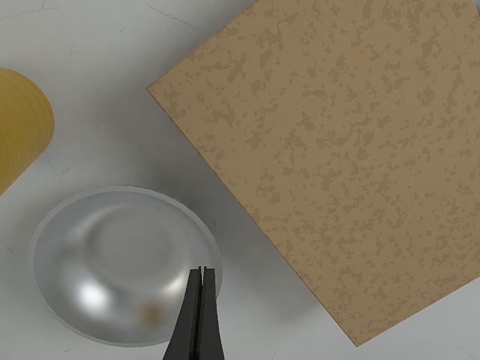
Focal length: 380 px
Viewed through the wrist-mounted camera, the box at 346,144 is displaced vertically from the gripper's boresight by 31 millimetres up.
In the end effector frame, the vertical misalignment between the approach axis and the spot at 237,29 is 80 millimetres up.
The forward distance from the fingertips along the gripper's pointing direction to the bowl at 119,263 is 95 millimetres.
